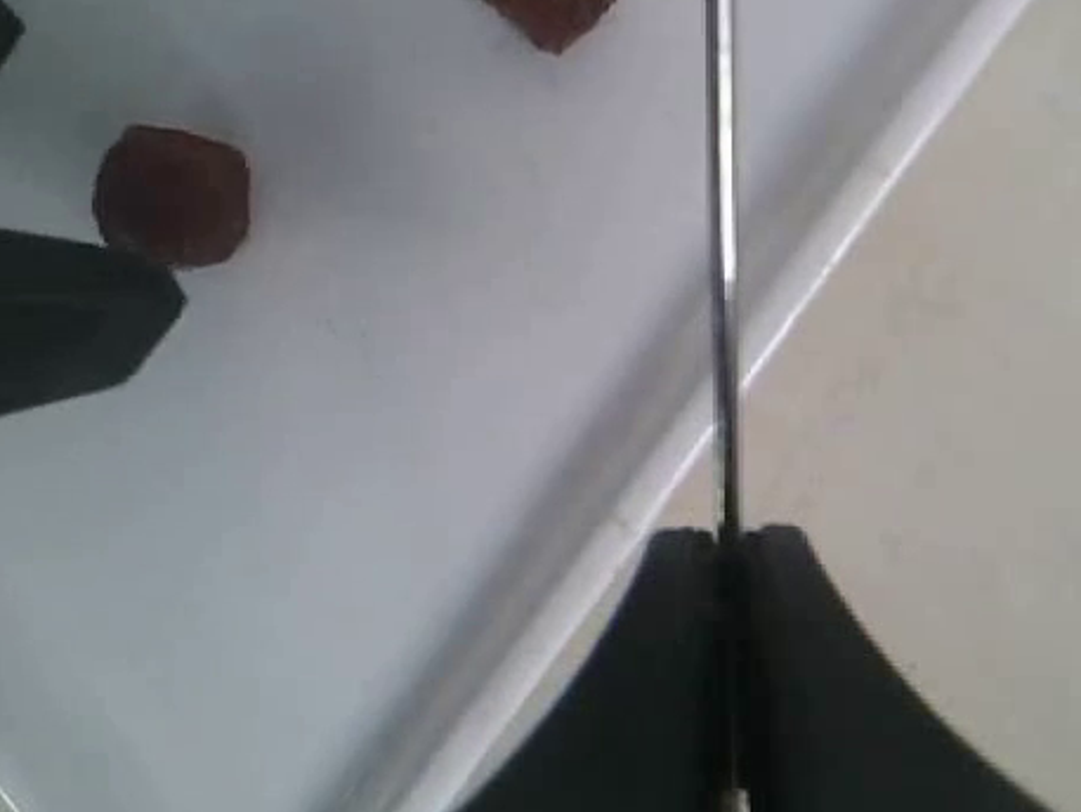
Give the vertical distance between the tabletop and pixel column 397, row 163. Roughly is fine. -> It's 0.00 m up.
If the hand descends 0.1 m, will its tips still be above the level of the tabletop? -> No.
